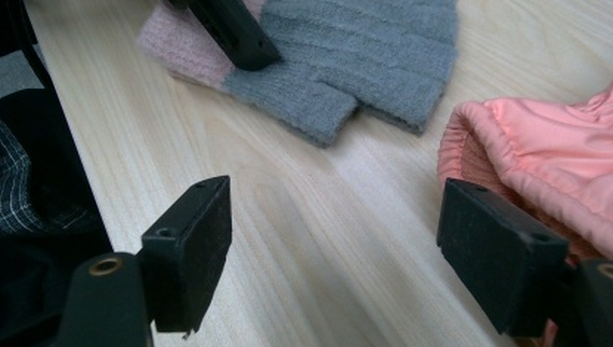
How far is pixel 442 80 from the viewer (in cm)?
16.1

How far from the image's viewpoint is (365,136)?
160 mm

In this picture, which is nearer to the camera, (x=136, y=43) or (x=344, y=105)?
(x=344, y=105)

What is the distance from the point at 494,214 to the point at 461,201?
0.49 inches

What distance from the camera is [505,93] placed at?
163mm

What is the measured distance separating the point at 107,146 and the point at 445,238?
17.2cm

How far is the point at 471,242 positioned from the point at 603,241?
1.32 inches

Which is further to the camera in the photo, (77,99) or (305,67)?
(77,99)

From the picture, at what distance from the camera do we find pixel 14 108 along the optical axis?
285 millimetres

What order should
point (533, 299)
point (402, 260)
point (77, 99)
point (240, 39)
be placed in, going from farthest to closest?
point (77, 99) → point (240, 39) → point (402, 260) → point (533, 299)

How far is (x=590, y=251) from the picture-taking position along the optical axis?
87mm

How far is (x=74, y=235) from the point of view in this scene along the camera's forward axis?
0.253 m

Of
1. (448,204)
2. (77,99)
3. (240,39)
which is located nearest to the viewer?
(448,204)

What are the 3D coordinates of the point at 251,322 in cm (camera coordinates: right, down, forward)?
(-2.2, 5.9, 12.7)

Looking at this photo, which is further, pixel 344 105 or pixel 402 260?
pixel 344 105

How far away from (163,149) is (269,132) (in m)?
0.057

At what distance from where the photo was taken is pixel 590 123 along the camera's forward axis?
0.343 ft

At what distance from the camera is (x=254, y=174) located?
15.6 centimetres

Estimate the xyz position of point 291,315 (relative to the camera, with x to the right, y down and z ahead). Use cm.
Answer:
(-0.6, 5.6, 12.7)

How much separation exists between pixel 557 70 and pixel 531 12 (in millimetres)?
45

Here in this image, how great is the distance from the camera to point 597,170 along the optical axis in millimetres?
94

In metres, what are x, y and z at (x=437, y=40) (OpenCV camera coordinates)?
(0.071, -0.072, 0.174)

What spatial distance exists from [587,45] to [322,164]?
0.516ft
